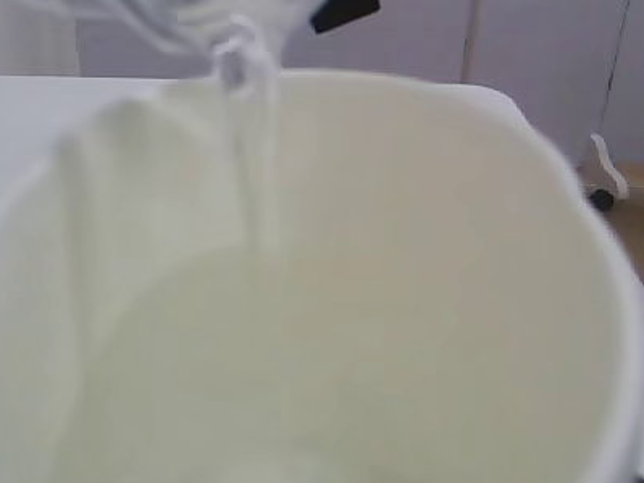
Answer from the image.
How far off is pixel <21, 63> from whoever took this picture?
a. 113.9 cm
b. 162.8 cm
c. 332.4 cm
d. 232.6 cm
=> a.
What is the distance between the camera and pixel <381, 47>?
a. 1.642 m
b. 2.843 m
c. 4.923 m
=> a.
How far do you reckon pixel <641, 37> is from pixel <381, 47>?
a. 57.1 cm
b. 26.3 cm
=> a.
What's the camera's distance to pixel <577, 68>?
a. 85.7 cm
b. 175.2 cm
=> b.
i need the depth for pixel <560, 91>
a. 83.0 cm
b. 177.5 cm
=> b.
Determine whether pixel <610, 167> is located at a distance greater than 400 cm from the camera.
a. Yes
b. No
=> b.
